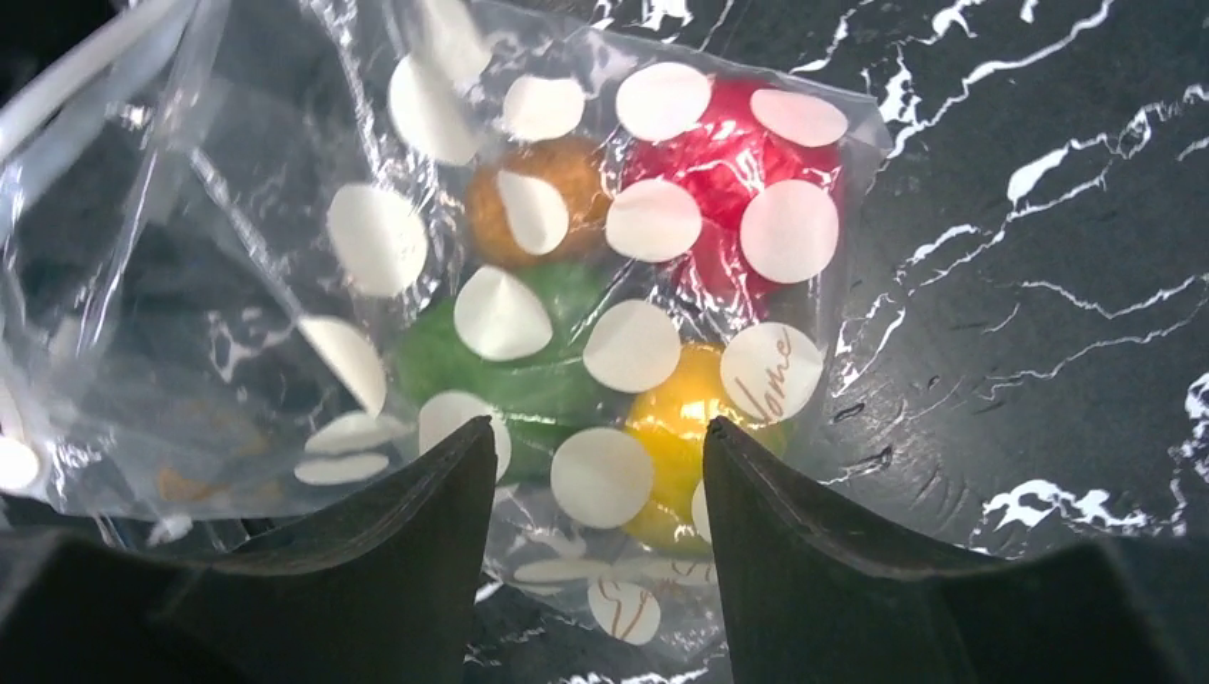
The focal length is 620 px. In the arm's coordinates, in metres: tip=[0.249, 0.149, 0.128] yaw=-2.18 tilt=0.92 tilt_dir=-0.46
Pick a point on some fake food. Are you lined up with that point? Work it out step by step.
Fake food: at (529, 374)
Where the gripper would land if it went straight down: (620, 416)
Error right in the picture ~ -0.028 m
Error up in the picture ~ 0.014 m
Picture right, in the arm's axes = (cos(yaw), sin(yaw)) = (cos(-2.18), sin(-2.18)) = (-0.572, -0.820)
Picture up, in the arm's axes = (-sin(yaw), cos(yaw)) = (0.820, -0.572)
Move = error right * picture right + error up * picture up = -0.028 * (-0.572, -0.820) + 0.014 * (0.820, -0.572) = (0.027, 0.015) m
New position = tip + move = (0.249, 0.149) + (0.027, 0.015) = (0.276, 0.164) m
Distance to move = sqrt(0.027**2 + 0.015**2) = 0.031 m
Lined up (within 0.02 m)? 0.031 >= 0.02, so no
